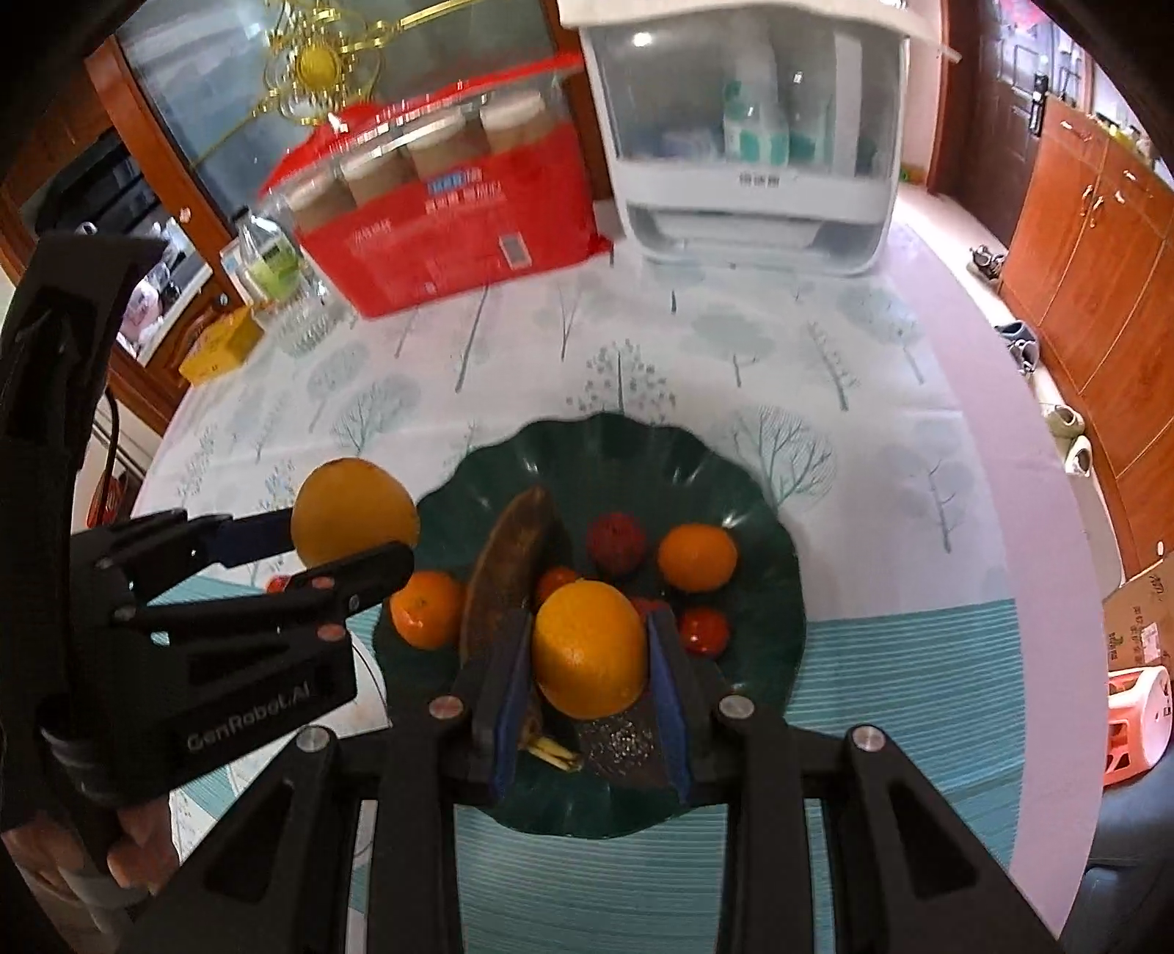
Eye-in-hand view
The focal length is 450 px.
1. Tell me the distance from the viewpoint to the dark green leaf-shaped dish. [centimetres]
The distance between the lens and the dark green leaf-shaped dish is 27.3 centimeters.
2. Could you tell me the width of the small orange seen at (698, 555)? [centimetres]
For the small orange seen at (698, 555), the width is 4.0 centimeters.
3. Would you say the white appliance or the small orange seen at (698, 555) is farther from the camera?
Between the white appliance and the small orange seen at (698, 555), the object deeper in the scene is the white appliance.
